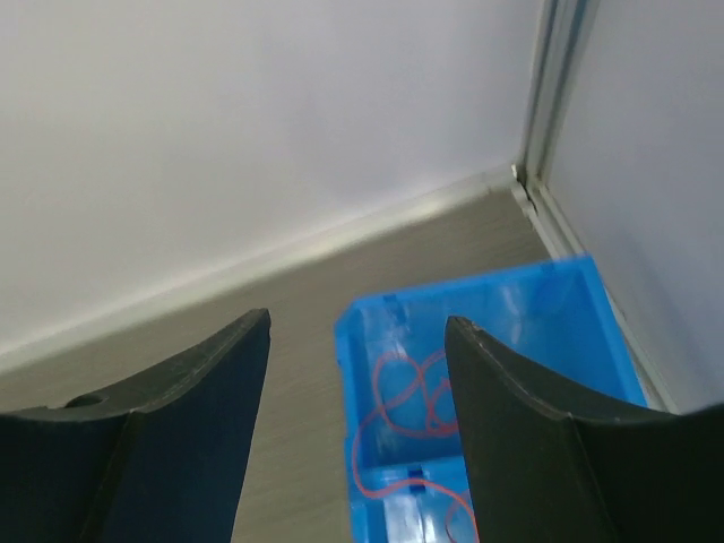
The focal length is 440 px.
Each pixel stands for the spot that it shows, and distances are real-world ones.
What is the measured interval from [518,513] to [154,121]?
385 mm

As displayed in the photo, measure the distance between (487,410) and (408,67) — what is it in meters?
0.357

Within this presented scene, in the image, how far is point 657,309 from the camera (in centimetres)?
41.6

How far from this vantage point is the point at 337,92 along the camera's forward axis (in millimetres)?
390

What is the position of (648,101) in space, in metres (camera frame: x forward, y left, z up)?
(0.332, -0.216, 0.128)

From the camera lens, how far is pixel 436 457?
42.7 cm

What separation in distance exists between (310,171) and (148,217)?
174mm

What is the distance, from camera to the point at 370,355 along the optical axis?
47.3 cm

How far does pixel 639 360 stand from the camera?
1.510 feet

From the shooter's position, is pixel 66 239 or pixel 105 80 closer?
pixel 105 80

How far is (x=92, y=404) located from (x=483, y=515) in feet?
0.285

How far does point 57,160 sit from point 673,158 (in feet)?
1.608

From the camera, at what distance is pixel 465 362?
0.121 meters

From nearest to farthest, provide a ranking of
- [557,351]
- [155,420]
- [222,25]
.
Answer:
[155,420], [222,25], [557,351]

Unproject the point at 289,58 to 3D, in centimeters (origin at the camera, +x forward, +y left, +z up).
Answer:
(34.8, 5.9, 16.8)

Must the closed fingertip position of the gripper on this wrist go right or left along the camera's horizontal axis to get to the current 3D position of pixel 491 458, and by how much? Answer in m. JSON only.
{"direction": "right", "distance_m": 0.031}

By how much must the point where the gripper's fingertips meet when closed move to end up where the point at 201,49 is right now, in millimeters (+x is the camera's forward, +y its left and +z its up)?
(173, 116, 181)

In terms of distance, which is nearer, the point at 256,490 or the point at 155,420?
the point at 155,420

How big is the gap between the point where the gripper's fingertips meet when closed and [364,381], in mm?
314

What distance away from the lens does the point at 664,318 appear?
0.411 m

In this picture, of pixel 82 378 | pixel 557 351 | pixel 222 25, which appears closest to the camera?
pixel 222 25

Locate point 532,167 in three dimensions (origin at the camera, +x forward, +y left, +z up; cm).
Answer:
(54.1, -20.6, 12.6)

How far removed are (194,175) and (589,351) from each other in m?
0.396

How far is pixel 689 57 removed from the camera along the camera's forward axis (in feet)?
0.927

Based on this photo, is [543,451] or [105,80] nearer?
[543,451]

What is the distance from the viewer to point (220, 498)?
0.101 meters

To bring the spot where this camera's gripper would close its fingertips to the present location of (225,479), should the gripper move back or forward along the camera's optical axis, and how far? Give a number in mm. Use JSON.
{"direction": "back", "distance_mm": 45}
